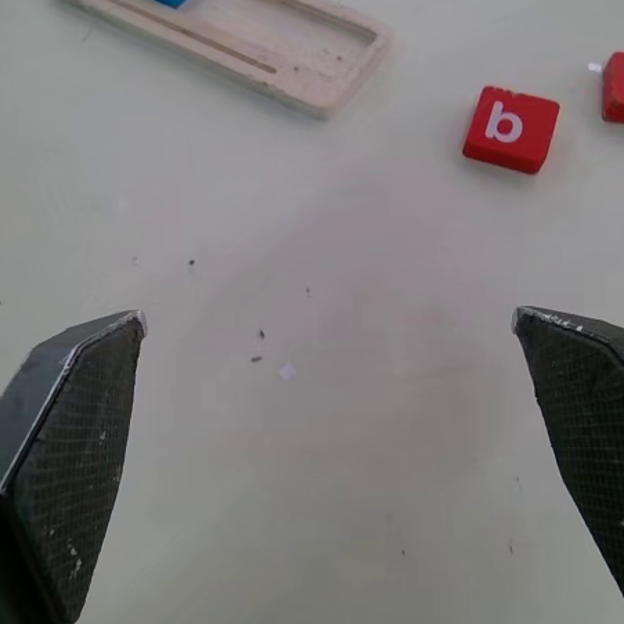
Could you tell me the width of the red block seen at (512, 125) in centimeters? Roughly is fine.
3 cm
